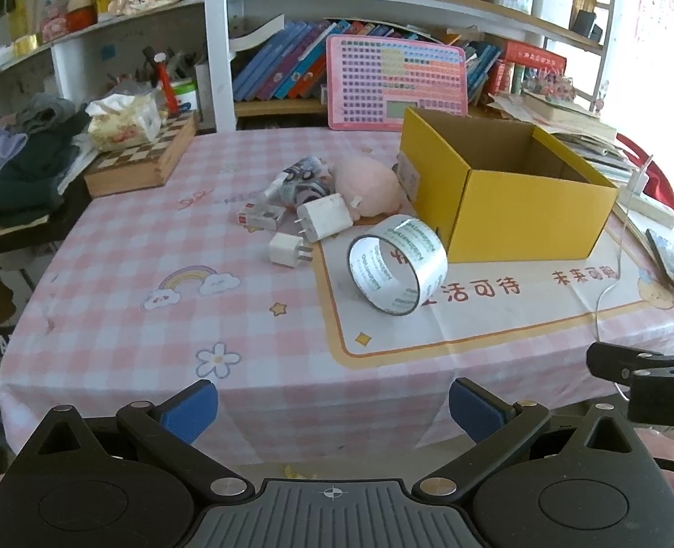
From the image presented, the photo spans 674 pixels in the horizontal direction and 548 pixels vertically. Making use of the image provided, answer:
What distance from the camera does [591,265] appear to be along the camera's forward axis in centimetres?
41.2

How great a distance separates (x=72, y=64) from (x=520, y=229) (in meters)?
1.014

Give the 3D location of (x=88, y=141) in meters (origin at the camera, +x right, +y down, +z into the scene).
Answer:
(-0.466, -0.259, 0.522)

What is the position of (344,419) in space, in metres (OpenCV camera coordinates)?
(0.007, 0.128, 0.298)

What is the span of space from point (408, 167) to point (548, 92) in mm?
617

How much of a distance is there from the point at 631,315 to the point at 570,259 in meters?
0.117

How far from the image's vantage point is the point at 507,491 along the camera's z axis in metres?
0.052

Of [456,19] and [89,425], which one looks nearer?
[89,425]

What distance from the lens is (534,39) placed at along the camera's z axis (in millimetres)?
833

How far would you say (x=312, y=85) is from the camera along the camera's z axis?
72.8cm

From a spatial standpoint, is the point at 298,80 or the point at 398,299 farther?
the point at 298,80

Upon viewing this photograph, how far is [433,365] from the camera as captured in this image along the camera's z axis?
0.955ft

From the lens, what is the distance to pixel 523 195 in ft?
1.101

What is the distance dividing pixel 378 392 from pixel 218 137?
0.606 m

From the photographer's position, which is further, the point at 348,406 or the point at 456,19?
the point at 456,19

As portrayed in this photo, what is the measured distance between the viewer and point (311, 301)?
0.341m

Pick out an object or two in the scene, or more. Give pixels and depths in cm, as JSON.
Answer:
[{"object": "pink plush toy", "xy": [367, 190], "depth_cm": 39.8}, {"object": "small white plug", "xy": [288, 250], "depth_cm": 36.1}, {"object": "small printed packet", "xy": [262, 217], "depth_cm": 42.1}, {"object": "chessboard box", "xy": [142, 162], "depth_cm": 48.4}, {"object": "larger white charger", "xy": [327, 218], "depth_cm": 39.7}, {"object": "open yellow cardboard box", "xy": [521, 205], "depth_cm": 34.4}]

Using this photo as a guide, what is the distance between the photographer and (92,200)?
0.492 m
